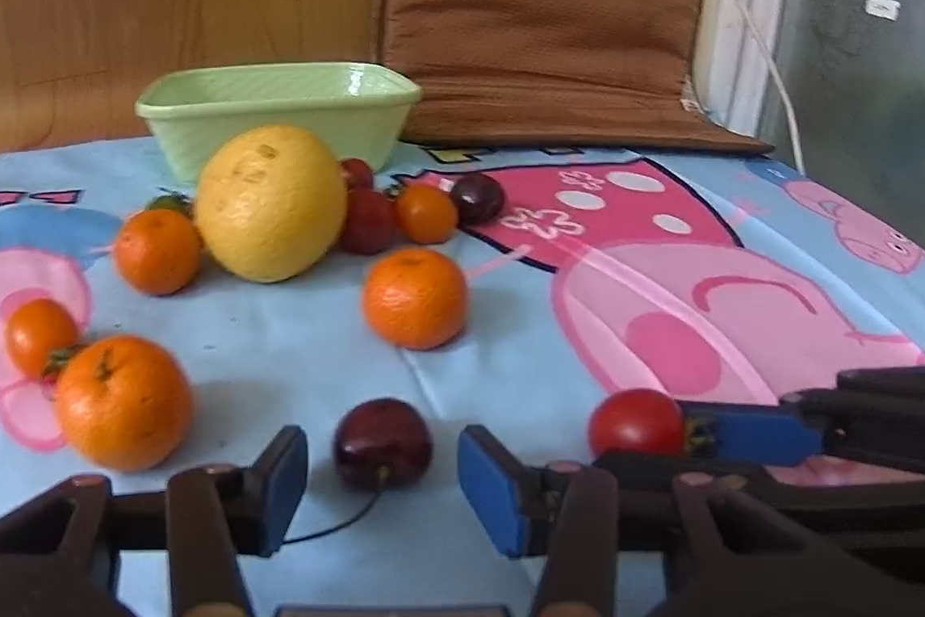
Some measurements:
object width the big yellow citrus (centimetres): 6.4
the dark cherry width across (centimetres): 2.6
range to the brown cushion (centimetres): 53.5
